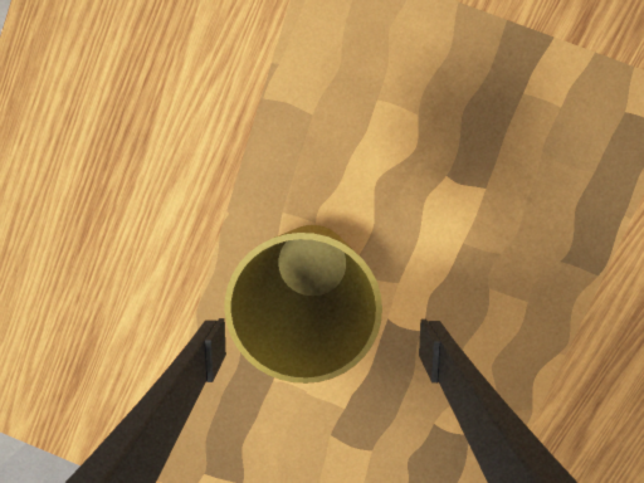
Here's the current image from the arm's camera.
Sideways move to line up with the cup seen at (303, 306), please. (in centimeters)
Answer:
Left 1.2 cm
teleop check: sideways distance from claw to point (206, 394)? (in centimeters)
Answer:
Left 8.6 cm
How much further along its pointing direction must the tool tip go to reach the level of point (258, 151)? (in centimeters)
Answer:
15.8 cm
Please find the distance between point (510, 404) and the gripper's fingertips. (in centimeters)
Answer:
23.7 cm
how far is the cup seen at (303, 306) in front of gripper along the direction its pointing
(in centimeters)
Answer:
13.5 cm
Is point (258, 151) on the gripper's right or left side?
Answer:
Left
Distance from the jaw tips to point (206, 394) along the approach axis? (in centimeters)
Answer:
15.7 cm
